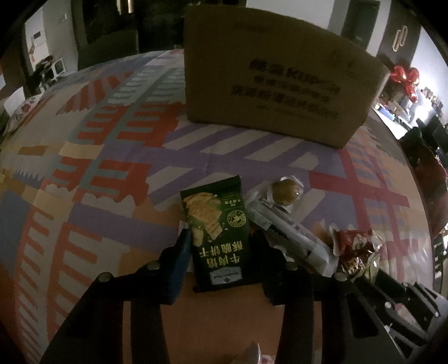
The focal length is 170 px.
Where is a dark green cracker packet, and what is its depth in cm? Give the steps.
Location: (217, 217)
Edge pixels: (193, 238), (249, 228)
Apparent size = sqrt((249 - 193)**2 + (238 - 228)**2) = 57 px
True size ~ 4.0 cm
Distance from the camera = focal length * true size / apparent size = 170 * 4.0 / 57 = 11.9 cm
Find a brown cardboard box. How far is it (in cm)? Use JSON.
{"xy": [259, 69], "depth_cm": 13.5}
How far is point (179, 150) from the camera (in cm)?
18.5
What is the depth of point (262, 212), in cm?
13.8
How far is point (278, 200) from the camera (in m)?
0.156
